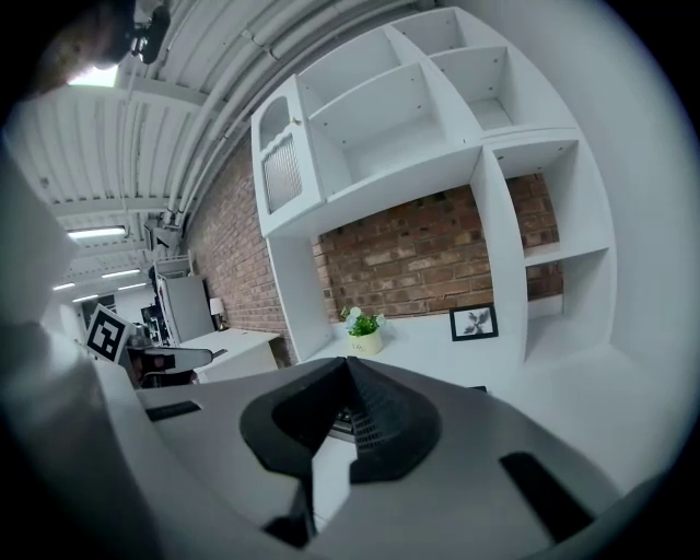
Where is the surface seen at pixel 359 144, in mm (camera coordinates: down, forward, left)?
(-557, 586, -41)

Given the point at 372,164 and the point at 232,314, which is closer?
the point at 372,164

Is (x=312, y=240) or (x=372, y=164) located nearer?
(x=372, y=164)

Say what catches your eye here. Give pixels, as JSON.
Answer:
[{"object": "keyboard", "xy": [341, 423]}]

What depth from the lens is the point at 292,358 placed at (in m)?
1.152

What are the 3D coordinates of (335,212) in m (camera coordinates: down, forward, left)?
(-0.215, 0.528, 0.047)

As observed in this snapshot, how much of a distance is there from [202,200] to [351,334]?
269.7cm

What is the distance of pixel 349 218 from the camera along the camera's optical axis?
625 mm

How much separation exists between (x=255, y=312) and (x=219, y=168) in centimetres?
171.8

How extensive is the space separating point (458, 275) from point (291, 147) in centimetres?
76.0

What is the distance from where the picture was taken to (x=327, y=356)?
62.2 cm

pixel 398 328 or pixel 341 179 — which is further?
pixel 398 328

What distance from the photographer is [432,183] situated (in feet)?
1.370

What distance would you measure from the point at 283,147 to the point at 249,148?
1095 millimetres

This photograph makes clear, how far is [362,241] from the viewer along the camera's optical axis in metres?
0.736

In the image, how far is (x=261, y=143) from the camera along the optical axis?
52.6 centimetres

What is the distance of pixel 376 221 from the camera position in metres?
0.688

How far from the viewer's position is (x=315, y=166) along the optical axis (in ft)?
1.385
